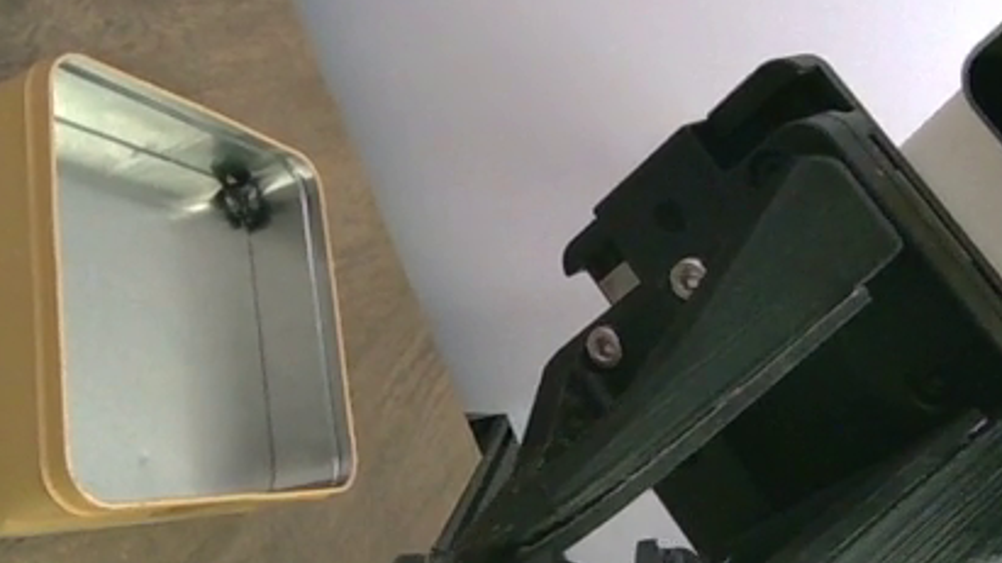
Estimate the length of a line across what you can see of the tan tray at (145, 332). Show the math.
True span: about 18.8 cm
Edge pixels: (106, 67), (159, 518)
Apparent span = sqrt((159 - 106)^2 + (518 - 67)^2) = 454 px
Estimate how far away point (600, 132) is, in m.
0.714
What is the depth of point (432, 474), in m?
0.677
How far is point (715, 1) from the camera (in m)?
0.665
